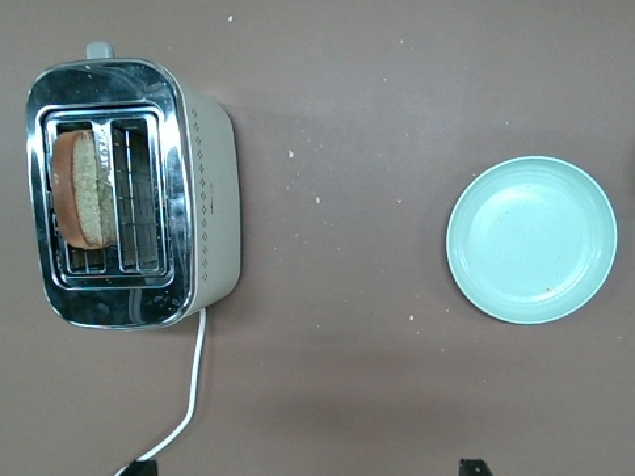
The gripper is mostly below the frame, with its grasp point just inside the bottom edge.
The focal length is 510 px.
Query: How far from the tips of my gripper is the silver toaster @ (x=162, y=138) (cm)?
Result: approx. 37.5 cm
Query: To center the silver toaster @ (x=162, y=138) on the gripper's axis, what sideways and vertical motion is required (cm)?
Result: 15.2 cm to the left and 16.1 cm up
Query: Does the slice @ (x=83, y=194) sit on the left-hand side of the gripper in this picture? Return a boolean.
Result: true
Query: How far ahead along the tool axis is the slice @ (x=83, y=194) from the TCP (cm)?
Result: approx. 27.7 cm
